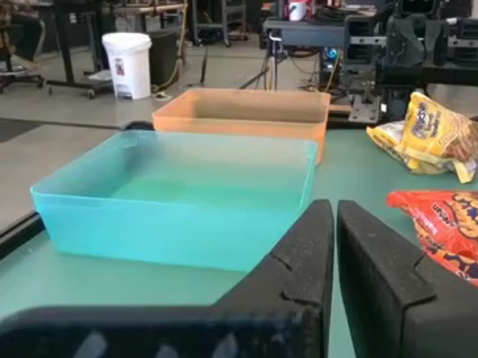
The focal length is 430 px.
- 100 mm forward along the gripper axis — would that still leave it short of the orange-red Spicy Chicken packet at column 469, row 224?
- yep
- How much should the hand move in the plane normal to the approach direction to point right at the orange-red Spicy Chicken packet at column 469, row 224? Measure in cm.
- It's 14.2 cm to the right and 13.9 cm down.
